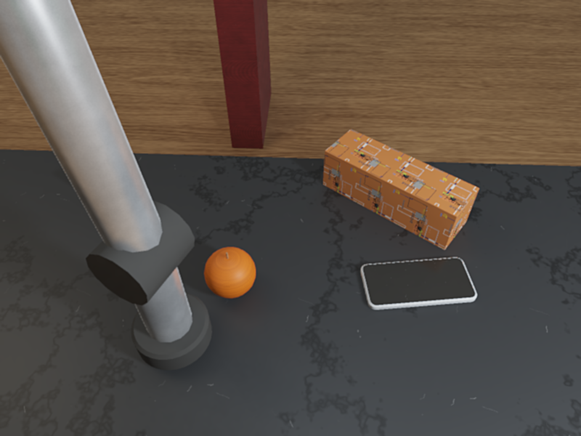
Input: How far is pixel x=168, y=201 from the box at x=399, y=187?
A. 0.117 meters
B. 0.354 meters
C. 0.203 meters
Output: B.
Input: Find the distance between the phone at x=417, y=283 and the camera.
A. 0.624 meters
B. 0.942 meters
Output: A.
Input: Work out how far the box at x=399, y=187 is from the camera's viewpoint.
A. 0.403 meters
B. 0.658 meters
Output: B.
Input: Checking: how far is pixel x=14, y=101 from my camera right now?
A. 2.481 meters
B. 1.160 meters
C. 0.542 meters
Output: A.
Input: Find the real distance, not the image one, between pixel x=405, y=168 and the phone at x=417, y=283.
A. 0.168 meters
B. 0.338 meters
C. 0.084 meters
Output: A.
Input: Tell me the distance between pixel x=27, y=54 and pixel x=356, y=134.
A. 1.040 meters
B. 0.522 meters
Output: B.
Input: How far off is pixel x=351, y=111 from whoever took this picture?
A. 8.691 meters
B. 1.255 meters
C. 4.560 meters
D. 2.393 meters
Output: D.
